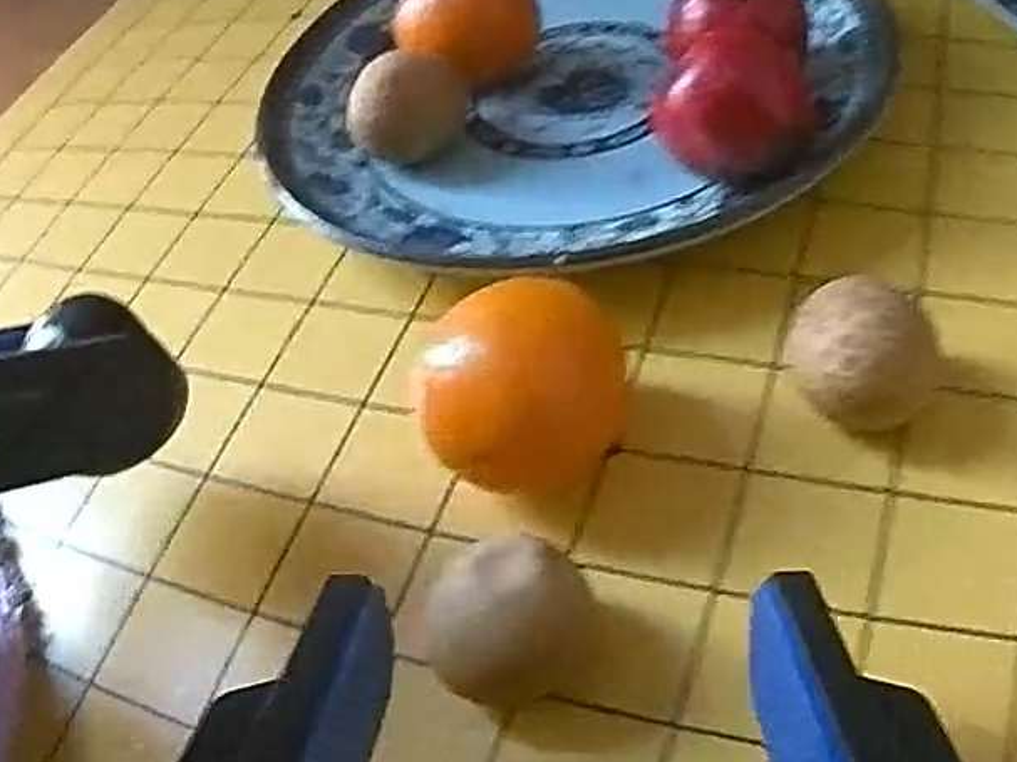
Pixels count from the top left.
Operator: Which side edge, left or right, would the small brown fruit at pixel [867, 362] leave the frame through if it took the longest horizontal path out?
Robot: left
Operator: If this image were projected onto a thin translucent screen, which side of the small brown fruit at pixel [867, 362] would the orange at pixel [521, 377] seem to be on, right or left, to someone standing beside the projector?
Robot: left
